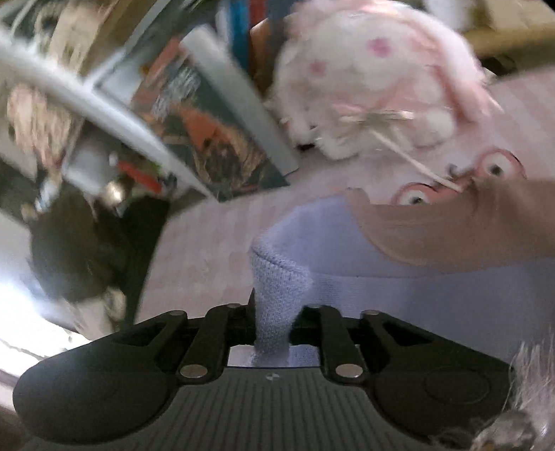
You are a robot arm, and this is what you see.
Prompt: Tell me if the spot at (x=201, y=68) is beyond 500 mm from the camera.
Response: no

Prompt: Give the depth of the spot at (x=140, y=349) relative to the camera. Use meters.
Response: about 0.059 m

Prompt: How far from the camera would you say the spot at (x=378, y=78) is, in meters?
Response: about 0.183 m

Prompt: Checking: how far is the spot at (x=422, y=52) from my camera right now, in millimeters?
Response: about 156 mm

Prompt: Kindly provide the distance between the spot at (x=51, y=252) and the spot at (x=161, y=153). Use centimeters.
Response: about 38.3 cm

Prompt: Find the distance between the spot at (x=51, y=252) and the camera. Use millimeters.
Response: about 445 mm

